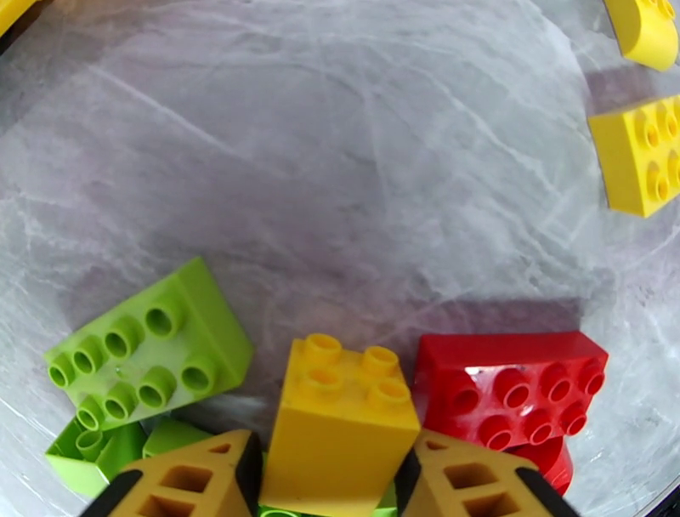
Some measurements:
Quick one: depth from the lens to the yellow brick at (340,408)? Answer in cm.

7.3 cm.

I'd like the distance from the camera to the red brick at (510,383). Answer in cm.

8.1 cm.

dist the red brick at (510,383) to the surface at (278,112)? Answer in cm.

9.2 cm.

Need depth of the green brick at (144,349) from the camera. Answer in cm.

7.9 cm.

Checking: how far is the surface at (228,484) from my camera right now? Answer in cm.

6.2 cm.

